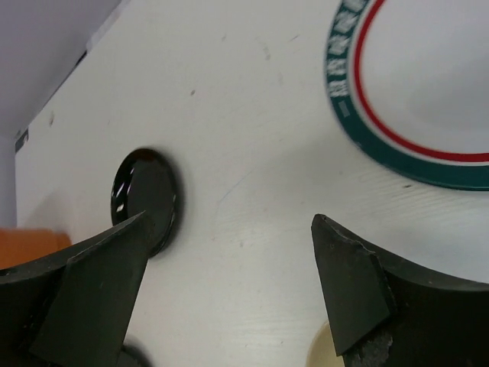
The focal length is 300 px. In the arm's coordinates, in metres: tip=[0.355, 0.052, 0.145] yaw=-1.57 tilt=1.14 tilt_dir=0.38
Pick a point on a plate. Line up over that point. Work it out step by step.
Plate: at (406, 65)
Where the gripper would land: (335, 222)
Gap right in the picture: about 0.061 m
Gap up in the picture: about 0.117 m
Picture right, in the arm's axes = (cos(yaw), sin(yaw)) = (cos(-1.57), sin(-1.57)) = (0.001, -1.000)
Picture up, in the arm's axes = (-sin(yaw), cos(yaw)) = (1.000, 0.001)
Move = gap right * picture right + gap up * picture up = 0.061 * (0.001, -1.000) + 0.117 * (1.000, 0.001) = (0.117, -0.061) m
New position = tip + move = (0.355, 0.052) + (0.117, -0.061) = (0.472, -0.009) m
Distance to move = sqrt(0.117^2 + (-0.061)^2) = 0.132 m
Already lined up (within 0.02 m)? 0.132 >= 0.02, so no
